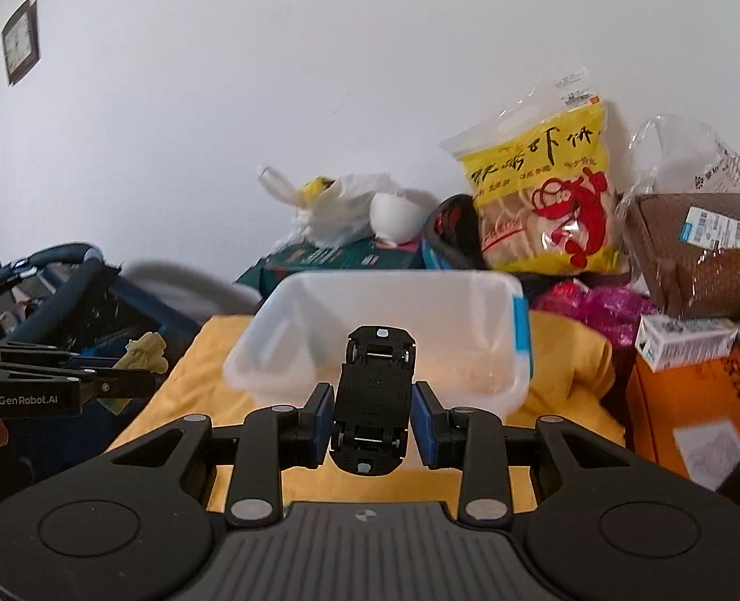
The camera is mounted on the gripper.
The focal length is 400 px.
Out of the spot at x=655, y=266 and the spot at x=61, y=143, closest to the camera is the spot at x=655, y=266.
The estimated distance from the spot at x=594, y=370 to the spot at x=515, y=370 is 0.141m.
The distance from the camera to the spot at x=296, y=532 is 0.052m.
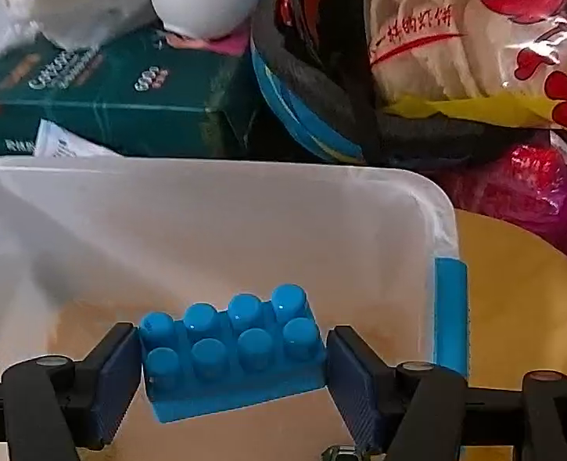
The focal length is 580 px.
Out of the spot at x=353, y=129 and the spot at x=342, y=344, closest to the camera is the spot at x=342, y=344.
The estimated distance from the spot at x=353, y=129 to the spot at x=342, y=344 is 0.289m.
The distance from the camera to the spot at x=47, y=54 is 0.507m.
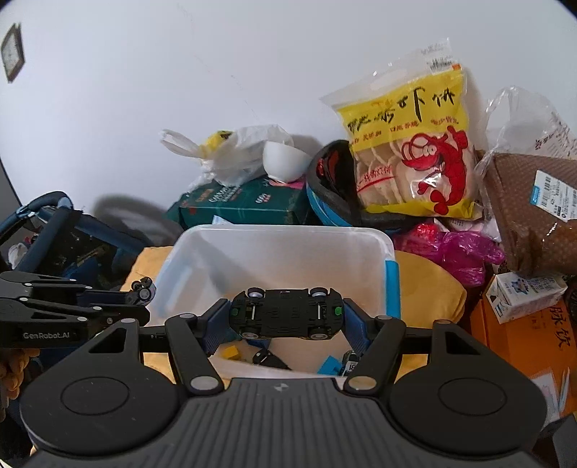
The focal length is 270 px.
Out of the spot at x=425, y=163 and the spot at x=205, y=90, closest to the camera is the spot at x=425, y=163.
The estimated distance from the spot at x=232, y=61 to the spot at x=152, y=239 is 0.812m.
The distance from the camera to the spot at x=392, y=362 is 0.065m.
